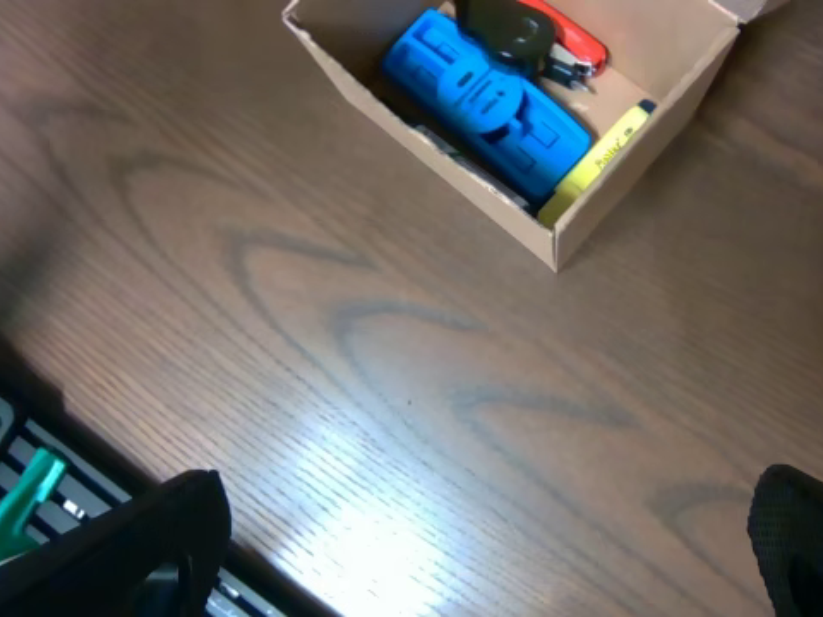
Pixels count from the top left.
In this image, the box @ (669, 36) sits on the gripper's right.
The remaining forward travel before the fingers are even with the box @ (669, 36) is 27 centimetres.
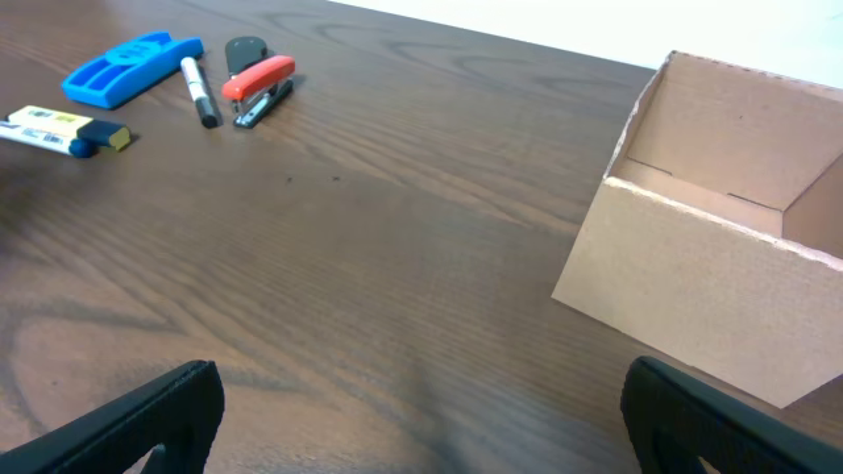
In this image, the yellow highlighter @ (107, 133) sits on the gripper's left.
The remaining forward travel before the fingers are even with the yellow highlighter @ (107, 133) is 29 centimetres.
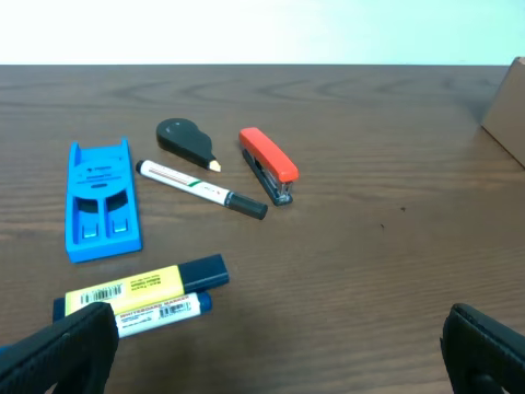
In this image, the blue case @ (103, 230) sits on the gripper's left.
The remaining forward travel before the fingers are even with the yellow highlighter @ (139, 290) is 12 centimetres.
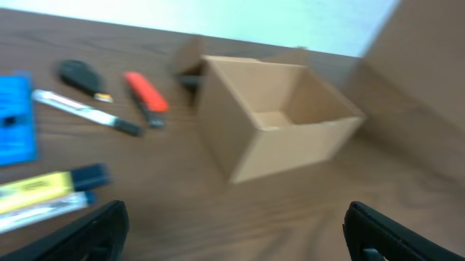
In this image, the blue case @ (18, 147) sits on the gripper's left.
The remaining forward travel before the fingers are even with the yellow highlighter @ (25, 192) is 9 centimetres.
